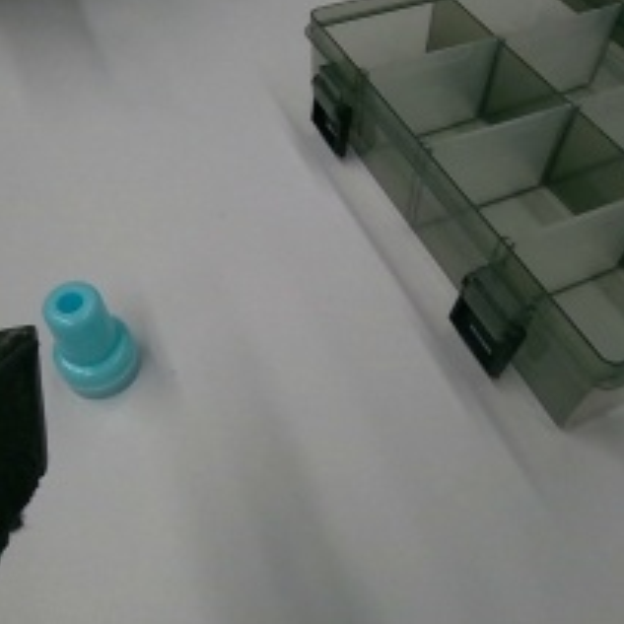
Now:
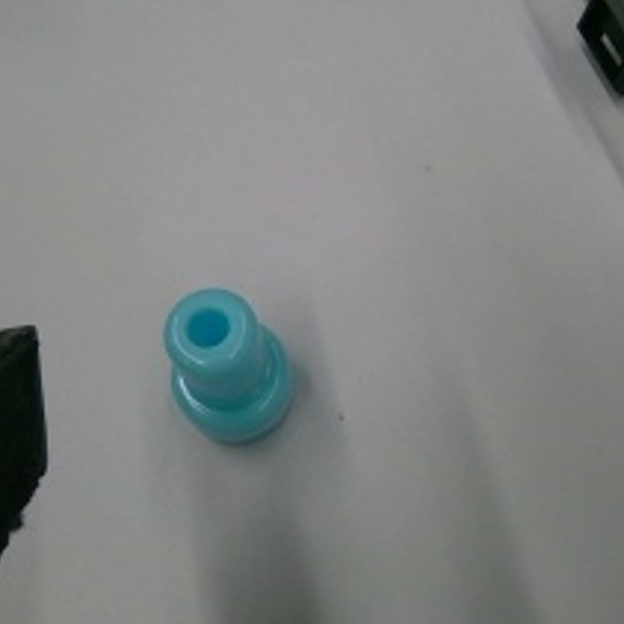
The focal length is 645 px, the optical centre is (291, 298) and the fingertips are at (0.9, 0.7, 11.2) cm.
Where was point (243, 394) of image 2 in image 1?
[98, 352]
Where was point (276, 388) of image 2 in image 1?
[123, 350]
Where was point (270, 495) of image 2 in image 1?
[124, 427]
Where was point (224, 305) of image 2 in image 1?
[80, 289]
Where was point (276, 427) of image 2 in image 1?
[126, 384]
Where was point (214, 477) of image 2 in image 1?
[81, 424]
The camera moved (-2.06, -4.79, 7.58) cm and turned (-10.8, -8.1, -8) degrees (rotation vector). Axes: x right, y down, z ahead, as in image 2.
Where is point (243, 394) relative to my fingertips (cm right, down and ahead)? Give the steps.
Match in image 1: (98, 352)
Lens distortion: small
With the camera's turn undone = (98, 352) rotated by (10.8, 8.1, 8) degrees = (196, 210)
Shift in y = 210 - 394 = -184 px
Pixels from centre = 210 - 298 = -88 px
Depth = (focal length * move down - pixels from centre * move ahead) / shift = (645 * (-4.79) - (-88) * 7.58) / (-184) = (-3089.55 - (-667.04)) / (-184) = -2422.51 / (-184) = 13.2 cm
Right of the camera = (x - centre x) * depth / focal length = (243 - 291) * 13.2 / 645 = -1.0 cm
Down from the camera = (y - centre y) * depth / focal length = (394 - 298) * 13.2 / 645 = 2.0 cm
Offset = (right, down, depth) - fingertips = (-1.0, 2.0, 13.2) - (0.9, 0.7, 11.2) = (-1.9, 1.3, 2.0) cm
Between the fingers? no
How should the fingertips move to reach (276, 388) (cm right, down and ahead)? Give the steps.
Match in image 1: (123, 350)
Lens distortion: small
With the camera's turn undone = (123, 350) rotated by (10.8, 8.1, 8) degrees = (220, 211)
Shift in y = 211 - 388 = -177 px
Pixels from centre = 211 - 298 = -87 px
Depth = (focal length * move down - pixels from centre * move ahead) / shift = (645 * (-4.79) - (-87) * 7.58) / (-177) = (-3089.55 - (-659.46)) / (-177) = -2430.09 / (-177) = 13.7 cm
Right of the camera = (x - centre x) * depth / focal length = (276 - 291) * 13.7 / 645 = -0.3 cm
Down from the camera = (y - centre y) * depth / focal length = (388 - 298) * 13.7 / 645 = 1.9 cm
Offset = (right, down, depth) - fingertips = (-0.3, 1.9, 13.7) - (0.9, 0.7, 11.2) = (-1.2, 1.2, 2.5) cm
Between the fingers? no
